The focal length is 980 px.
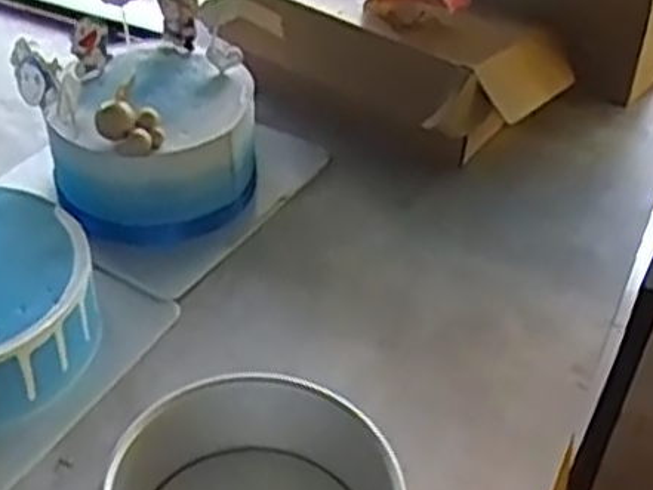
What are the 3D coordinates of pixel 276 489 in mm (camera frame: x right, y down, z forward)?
(-35, 168, 678)

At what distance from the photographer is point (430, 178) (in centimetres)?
99.7

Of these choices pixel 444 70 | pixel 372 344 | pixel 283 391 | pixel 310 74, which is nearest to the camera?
pixel 283 391

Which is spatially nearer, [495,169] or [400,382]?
[400,382]

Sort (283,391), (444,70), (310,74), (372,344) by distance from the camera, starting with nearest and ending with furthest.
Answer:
(283,391) → (372,344) → (444,70) → (310,74)

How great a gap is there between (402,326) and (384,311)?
23 mm

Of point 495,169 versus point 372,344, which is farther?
point 495,169

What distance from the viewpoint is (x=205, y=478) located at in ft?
2.219

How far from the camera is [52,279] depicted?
0.767m

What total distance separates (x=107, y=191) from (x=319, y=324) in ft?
0.801

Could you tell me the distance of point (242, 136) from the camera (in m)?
0.934

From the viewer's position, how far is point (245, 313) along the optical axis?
859 mm

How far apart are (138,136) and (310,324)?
0.222 meters

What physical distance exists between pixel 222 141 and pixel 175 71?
13.4 cm

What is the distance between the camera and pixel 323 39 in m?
1.027

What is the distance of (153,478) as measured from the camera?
2.197ft

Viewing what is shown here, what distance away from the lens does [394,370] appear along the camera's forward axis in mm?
841

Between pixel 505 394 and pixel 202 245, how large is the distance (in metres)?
0.331

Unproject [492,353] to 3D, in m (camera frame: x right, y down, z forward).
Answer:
(0.144, 0.094, 0.868)

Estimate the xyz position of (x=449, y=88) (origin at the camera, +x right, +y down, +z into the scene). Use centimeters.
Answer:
(11.7, -15.0, 94.9)

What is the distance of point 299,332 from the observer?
854 mm

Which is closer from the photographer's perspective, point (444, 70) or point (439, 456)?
point (439, 456)

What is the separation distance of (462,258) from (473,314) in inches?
2.49
